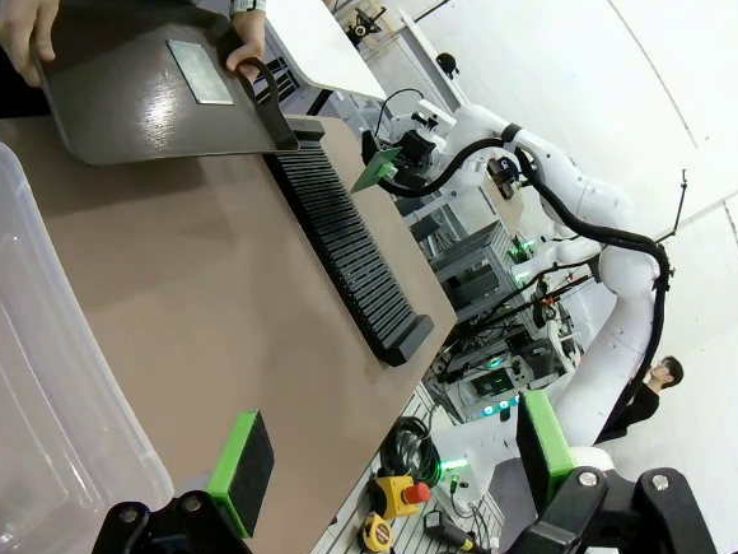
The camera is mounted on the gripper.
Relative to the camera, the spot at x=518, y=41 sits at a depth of 3.63 metres.
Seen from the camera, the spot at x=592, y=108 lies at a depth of 3.60 metres.
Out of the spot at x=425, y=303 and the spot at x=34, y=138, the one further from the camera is the spot at x=425, y=303.
